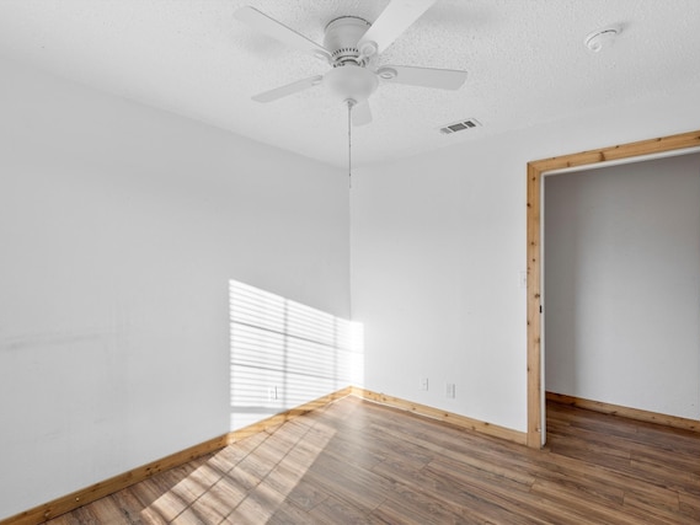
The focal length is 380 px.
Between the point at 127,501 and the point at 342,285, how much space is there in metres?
2.47

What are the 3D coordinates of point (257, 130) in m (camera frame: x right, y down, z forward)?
(-0.72, -1.02, 2.94)

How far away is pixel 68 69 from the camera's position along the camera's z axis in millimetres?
2024

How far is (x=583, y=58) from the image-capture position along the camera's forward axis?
1.98m

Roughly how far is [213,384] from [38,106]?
203cm

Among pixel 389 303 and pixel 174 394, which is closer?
pixel 174 394

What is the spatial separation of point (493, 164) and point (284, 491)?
9.22 feet

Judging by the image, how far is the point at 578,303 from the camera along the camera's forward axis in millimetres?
3817

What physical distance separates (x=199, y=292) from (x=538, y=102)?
8.62ft

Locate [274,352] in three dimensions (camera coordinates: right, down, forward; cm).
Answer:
(-65, 77, 325)

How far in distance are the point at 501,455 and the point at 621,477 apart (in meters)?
0.70

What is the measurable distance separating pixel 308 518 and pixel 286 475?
1.51 feet

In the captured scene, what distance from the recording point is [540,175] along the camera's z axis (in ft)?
9.58

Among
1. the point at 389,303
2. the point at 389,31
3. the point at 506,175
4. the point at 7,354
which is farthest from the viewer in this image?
the point at 389,303

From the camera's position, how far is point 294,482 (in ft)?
7.90

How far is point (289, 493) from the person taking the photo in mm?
2293

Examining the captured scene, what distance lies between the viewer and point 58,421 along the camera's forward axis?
207cm

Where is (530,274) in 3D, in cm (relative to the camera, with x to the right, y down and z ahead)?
(136, 9, 292)

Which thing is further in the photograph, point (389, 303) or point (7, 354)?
point (389, 303)

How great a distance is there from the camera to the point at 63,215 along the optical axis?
2102 mm

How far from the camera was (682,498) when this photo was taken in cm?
225

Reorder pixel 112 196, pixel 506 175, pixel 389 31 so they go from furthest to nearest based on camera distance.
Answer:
pixel 506 175 > pixel 112 196 > pixel 389 31

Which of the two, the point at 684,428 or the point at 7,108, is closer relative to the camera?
the point at 7,108
